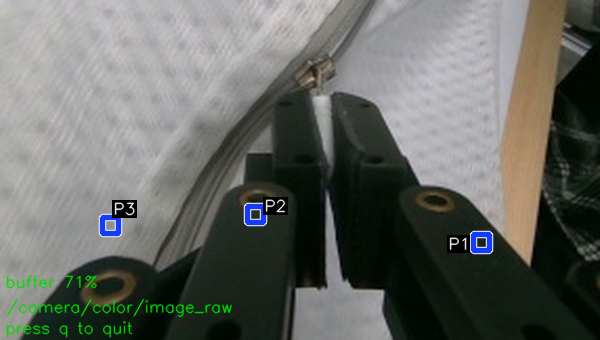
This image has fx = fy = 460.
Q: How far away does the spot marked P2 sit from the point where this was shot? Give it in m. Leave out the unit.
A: 0.072
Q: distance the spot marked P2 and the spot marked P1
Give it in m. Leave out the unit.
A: 0.034
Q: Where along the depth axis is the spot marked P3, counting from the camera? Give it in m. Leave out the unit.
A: 0.117
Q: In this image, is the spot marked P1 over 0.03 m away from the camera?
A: Yes.
